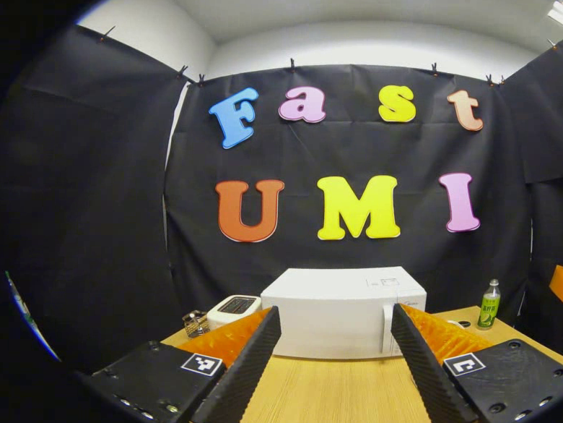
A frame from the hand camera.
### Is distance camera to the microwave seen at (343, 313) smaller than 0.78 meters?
yep

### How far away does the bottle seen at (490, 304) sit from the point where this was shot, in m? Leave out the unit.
0.408

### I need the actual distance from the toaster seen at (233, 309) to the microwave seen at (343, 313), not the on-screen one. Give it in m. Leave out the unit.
0.300

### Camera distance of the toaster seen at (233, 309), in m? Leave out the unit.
0.576

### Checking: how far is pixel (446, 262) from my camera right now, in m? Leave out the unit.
0.754

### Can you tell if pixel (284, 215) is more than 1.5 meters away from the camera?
nope

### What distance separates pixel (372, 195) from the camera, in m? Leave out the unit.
0.892

